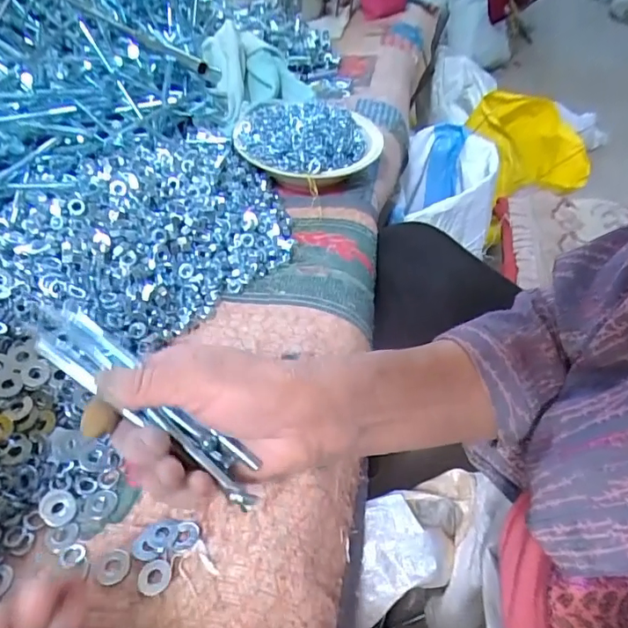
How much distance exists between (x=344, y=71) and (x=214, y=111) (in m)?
0.36

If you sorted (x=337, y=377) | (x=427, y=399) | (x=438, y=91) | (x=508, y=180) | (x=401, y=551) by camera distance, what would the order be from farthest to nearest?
(x=438, y=91) > (x=508, y=180) > (x=401, y=551) > (x=427, y=399) > (x=337, y=377)

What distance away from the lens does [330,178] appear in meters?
0.55

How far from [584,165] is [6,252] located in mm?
1084

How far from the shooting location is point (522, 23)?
7.332ft

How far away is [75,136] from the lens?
49.7 cm

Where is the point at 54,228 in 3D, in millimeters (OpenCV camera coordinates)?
(-214, -71, 420)

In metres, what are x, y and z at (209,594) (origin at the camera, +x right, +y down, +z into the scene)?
(-0.056, 0.151, 0.274)

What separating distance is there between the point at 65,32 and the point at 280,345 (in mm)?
512

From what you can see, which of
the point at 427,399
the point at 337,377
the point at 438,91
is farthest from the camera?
the point at 438,91

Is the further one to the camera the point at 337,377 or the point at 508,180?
the point at 508,180

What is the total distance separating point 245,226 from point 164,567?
0.30 metres

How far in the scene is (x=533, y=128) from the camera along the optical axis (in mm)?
1158

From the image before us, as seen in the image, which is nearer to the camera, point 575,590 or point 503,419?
point 575,590

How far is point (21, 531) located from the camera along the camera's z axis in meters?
0.29

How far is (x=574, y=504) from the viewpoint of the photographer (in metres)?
0.26

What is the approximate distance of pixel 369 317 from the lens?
0.47 metres

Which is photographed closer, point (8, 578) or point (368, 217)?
point (8, 578)

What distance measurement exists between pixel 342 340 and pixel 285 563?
0.18 meters

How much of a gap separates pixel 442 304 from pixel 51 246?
0.42m

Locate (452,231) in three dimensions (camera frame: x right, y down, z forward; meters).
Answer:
(0.209, -0.124, 0.766)

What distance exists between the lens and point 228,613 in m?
0.27

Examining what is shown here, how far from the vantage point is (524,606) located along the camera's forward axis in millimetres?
317
